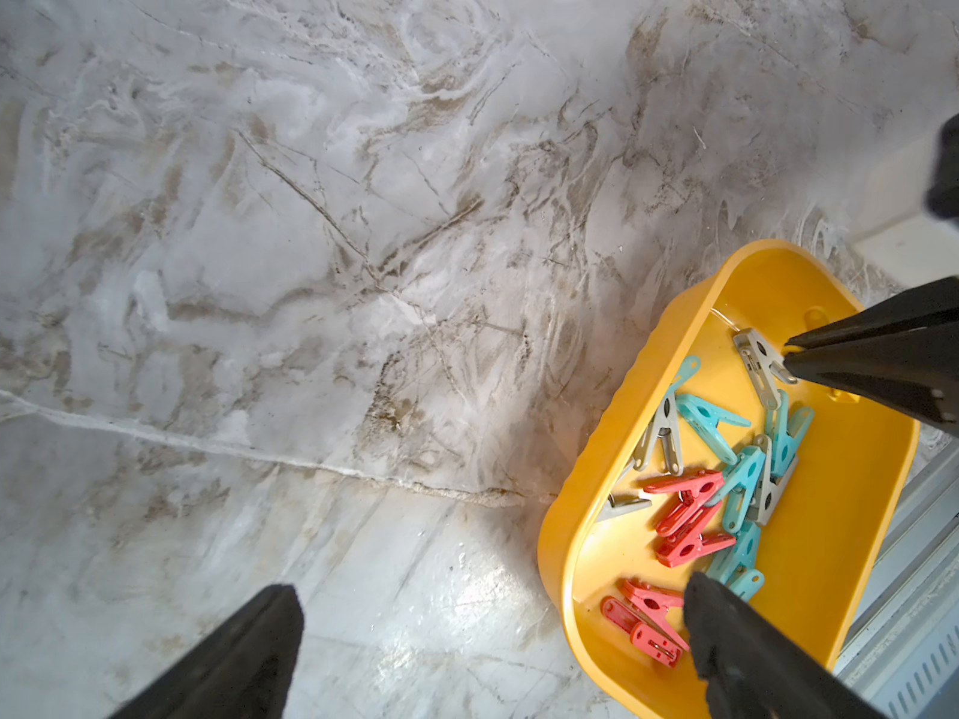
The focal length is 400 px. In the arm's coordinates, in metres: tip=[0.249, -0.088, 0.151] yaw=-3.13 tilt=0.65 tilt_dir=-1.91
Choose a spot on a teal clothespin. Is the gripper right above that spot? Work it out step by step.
Teal clothespin: pixel (701, 413)
Going straight down, the gripper lands at: (433, 499)
Gap right in the picture ≈ 0.179 m
Gap up in the picture ≈ 0.046 m
Picture right, in the arm's axes = (cos(yaw), sin(yaw)) = (cos(-3.13), sin(-3.13)) = (-1.000, -0.012)
Picture up, in the arm's axes = (-sin(yaw), cos(yaw)) = (0.012, -1.000)
Move = gap right × picture right + gap up × picture up = 0.179 × (-1.000, -0.012) + 0.046 × (0.012, -1.000) = (-0.178, -0.048) m
Goal = tip + move = (0.249, -0.088) + (-0.178, -0.048) = (0.071, -0.136) m
Distance to move = √((-0.178)² + (-0.048)²) = 0.184 m
Lined up (within 0.02 m)? 0.184 ≥ 0.02, so no
